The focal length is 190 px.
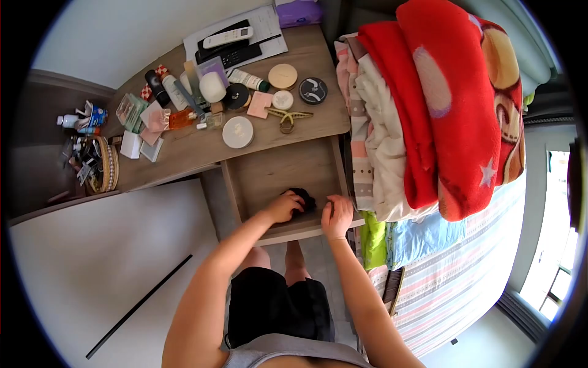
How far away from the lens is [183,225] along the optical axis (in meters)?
0.88

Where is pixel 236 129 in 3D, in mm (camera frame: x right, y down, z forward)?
(-136, -133, 420)

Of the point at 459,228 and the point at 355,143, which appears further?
the point at 459,228

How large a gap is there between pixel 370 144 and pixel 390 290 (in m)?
0.78

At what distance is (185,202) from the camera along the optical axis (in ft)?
3.05

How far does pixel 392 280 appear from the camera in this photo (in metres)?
0.74

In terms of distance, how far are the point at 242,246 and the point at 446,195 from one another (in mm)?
428

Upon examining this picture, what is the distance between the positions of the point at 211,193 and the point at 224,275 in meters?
1.04

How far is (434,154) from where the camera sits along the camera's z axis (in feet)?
0.95

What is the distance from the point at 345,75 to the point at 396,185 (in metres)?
0.28

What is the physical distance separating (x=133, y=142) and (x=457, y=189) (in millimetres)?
830

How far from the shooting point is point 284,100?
1.373 ft

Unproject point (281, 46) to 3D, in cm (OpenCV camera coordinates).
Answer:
(-3.4, -37.4, 40.6)

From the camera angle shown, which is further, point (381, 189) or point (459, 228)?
point (459, 228)

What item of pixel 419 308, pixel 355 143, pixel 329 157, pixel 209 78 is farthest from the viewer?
pixel 419 308

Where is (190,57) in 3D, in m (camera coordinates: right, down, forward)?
(-0.318, -0.393, 0.414)

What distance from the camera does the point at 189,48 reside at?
1.323 ft

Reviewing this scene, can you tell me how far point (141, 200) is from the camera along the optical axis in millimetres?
595

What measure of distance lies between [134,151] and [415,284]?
139.4cm

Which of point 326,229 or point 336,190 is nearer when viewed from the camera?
point 326,229

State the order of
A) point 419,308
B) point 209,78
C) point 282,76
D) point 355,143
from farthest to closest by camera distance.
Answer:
point 419,308 → point 355,143 → point 282,76 → point 209,78

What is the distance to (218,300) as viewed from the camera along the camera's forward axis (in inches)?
10.12

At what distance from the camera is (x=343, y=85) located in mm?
400
